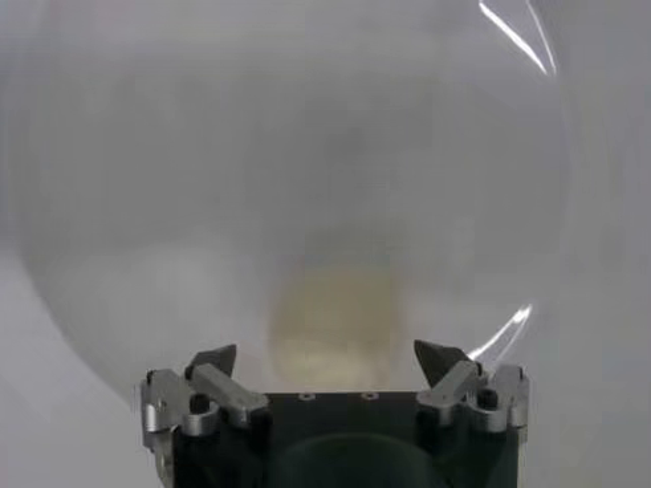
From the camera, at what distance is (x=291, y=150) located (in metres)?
0.25

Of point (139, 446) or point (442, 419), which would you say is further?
point (139, 446)

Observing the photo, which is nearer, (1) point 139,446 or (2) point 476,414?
(2) point 476,414

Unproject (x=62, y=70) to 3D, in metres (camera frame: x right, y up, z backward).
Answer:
(-0.131, 0.086, -0.212)

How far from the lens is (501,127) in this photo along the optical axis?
0.903 feet

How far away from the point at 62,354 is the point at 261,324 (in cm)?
11.2

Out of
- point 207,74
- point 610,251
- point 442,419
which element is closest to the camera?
point 442,419

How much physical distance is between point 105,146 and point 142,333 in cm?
10.4

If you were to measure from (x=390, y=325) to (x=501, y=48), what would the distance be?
17.9cm

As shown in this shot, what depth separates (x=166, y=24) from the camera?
226mm

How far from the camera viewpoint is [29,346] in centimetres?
23.2

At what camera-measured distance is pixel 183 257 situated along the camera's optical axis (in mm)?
243

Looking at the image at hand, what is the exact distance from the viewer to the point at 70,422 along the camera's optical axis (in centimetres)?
24.0

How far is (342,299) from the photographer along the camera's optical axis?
26.7 cm

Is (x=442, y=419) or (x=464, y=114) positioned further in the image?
(x=464, y=114)

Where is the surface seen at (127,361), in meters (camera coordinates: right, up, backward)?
(-0.112, -0.066, -0.240)

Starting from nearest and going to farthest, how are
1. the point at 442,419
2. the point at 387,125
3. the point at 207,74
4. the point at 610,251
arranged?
the point at 442,419
the point at 207,74
the point at 387,125
the point at 610,251

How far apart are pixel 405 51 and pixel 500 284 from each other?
0.16m

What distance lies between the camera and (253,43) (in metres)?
0.24

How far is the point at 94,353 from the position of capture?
0.775 ft

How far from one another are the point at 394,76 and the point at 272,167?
9.1 cm

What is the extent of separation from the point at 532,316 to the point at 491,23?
0.19 metres

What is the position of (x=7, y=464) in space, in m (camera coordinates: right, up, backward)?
(-0.179, -0.124, -0.234)
